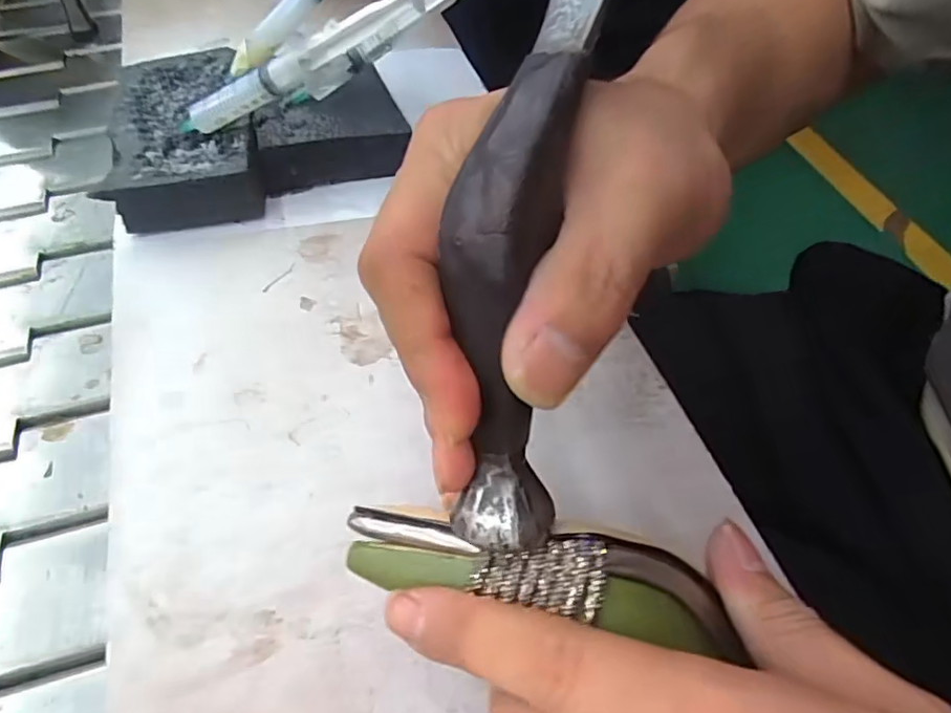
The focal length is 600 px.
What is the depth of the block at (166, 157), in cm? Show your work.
Edges: (181, 55), (179, 230)
Actual span: about 10.5 cm
Span in the image = sqrt((181 - 179)^2 + (230 - 55)^2) = 175 px
Depth = focal length * actual span / span in the image = 600 * 10.5 / 175 = 36.0 cm
